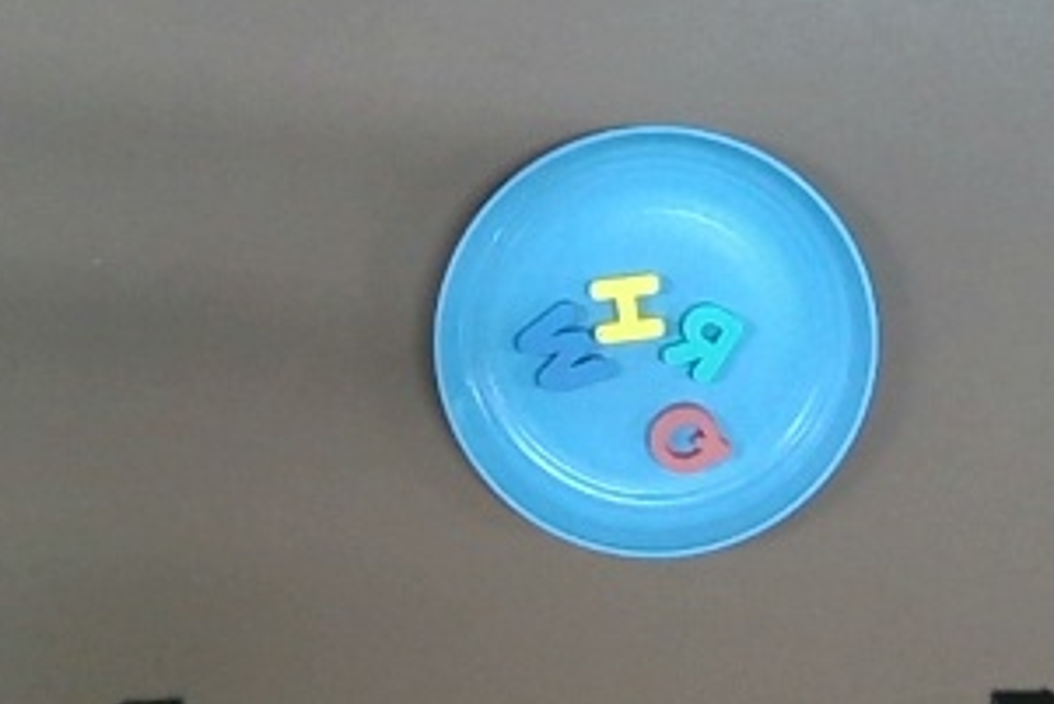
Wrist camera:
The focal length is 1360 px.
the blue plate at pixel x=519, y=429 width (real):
19.8 cm
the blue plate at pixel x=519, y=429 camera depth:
62.2 cm
